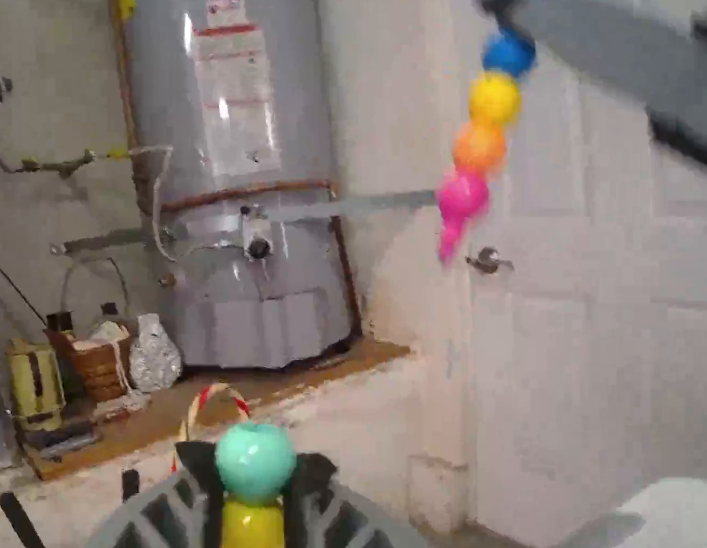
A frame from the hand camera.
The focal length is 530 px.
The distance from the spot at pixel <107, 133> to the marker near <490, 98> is 5.9 ft.
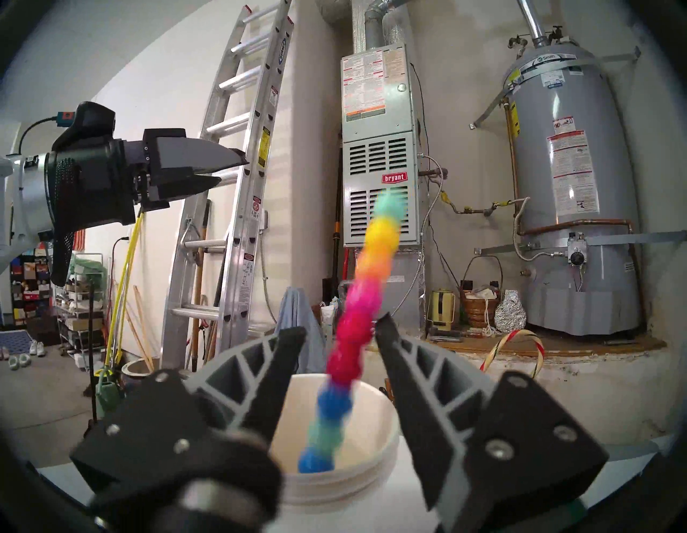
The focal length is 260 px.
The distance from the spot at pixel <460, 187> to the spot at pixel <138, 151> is 6.2 ft.
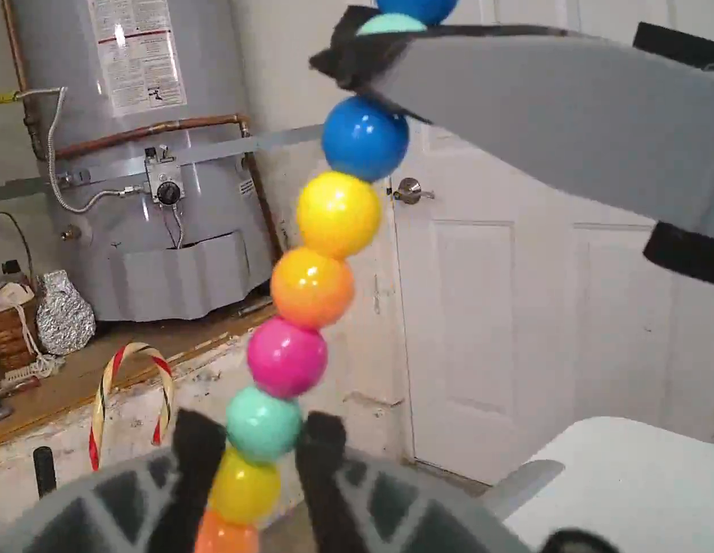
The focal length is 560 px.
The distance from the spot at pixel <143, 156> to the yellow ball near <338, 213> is 4.2 ft.
